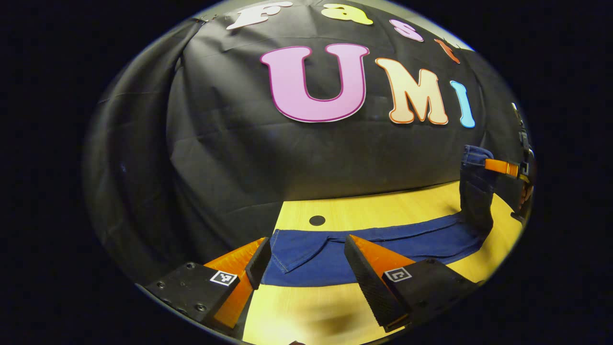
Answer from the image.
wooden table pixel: (374, 208)
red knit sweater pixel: not in the image
